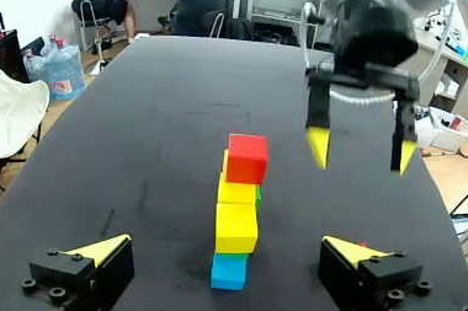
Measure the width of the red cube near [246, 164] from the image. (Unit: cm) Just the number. 3.0
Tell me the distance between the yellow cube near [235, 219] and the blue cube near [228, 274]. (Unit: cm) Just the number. 6.3
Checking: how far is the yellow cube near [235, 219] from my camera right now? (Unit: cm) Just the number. 18.9
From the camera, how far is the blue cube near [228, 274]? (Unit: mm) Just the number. 210
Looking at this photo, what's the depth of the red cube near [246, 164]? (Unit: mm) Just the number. 200
